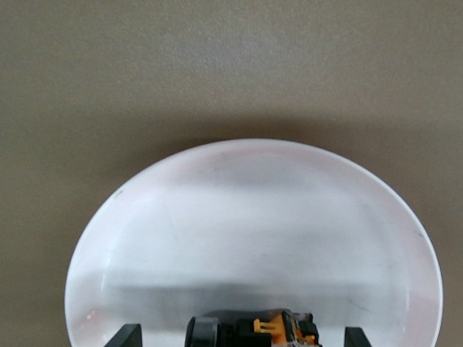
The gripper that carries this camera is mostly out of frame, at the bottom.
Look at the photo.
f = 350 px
How far to go forward till I'm level with the plate at column 245, row 224? [inches] Answer in a sentence.
Answer: The approach depth from the fingertips to the plate at column 245, row 224 is about 0.6 in.
